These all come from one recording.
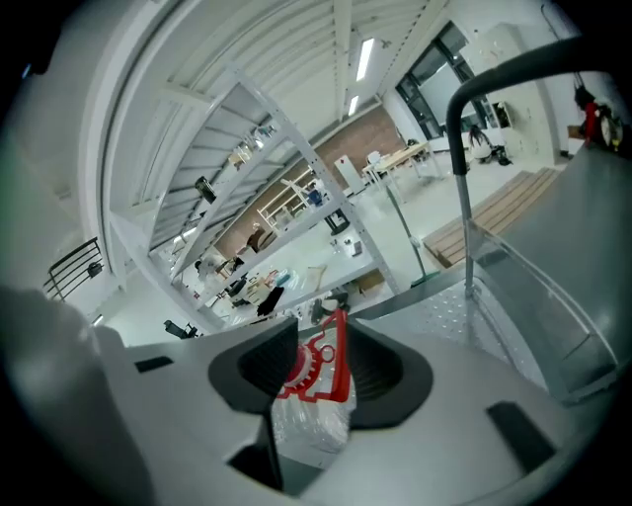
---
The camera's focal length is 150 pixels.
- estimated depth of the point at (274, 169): 1.1 metres
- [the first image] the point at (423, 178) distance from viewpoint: 2.9 metres
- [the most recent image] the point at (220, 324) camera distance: 1.5 metres
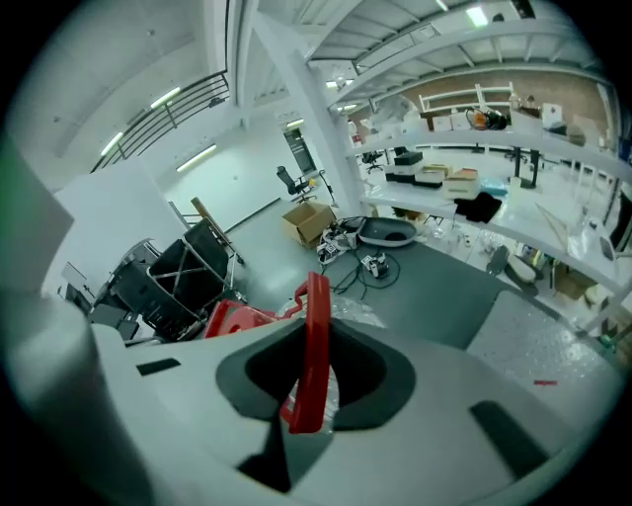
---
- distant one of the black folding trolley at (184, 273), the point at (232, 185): The point at (232, 185)
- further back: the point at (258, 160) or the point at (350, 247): The point at (258, 160)
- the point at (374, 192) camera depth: 1.3 metres
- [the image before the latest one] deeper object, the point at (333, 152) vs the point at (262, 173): The point at (333, 152)
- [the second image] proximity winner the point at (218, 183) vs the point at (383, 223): The point at (383, 223)
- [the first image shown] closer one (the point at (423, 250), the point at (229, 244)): The point at (423, 250)
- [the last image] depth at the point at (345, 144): 1.1 metres
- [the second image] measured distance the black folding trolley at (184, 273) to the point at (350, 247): 1.4 metres
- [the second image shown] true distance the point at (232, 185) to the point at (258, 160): 1.1 metres
